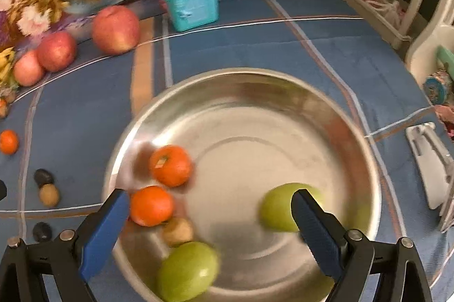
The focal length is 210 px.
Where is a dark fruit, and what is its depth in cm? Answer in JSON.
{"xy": [43, 176], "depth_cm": 18.2}
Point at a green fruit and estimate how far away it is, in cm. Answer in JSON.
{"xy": [188, 272], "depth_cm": 12.0}
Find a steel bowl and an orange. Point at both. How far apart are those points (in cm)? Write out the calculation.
Steel bowl: pixel (254, 131), depth ≈ 20.0 cm
Orange: pixel (171, 166), depth ≈ 16.5 cm
Difference in the image plane ≈ 7.9 cm
Depth difference = 20.0 - 16.5 = 3.5 cm
Total distance = √(difference in the image plane² + depth difference²) = √(7.9² + 3.5²) = 8.6 cm
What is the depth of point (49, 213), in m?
0.178
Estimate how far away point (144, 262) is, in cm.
13.8
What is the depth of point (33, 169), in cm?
20.6
